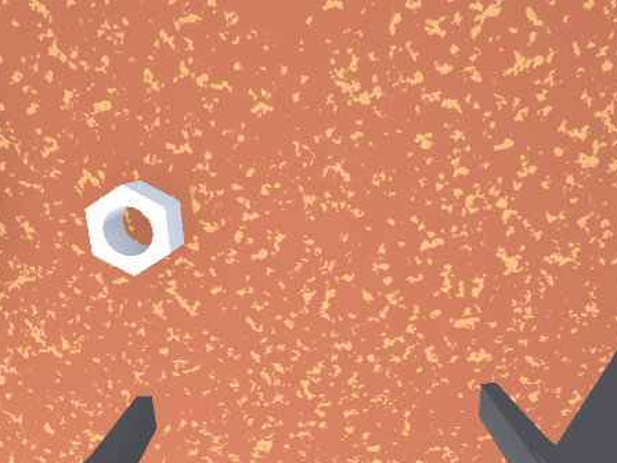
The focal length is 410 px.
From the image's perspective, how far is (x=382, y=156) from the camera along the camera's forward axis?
20.2cm

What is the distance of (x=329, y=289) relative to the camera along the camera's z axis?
21.9cm

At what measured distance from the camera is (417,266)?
21.4 centimetres

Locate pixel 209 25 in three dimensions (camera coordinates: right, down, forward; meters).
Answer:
(-0.046, -0.095, 0.193)

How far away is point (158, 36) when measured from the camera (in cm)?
19.5

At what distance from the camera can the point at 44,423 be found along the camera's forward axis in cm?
24.8

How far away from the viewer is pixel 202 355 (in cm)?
23.2

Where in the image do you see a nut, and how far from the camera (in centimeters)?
[116, 237], 20.8 centimeters

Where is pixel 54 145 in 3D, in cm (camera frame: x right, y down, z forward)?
(-12.8, -4.3, 20.9)

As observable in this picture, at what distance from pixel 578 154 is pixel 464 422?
0.155 m

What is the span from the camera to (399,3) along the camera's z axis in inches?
7.36

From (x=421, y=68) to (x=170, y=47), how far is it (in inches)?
4.61

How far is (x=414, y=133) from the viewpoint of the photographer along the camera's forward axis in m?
0.199
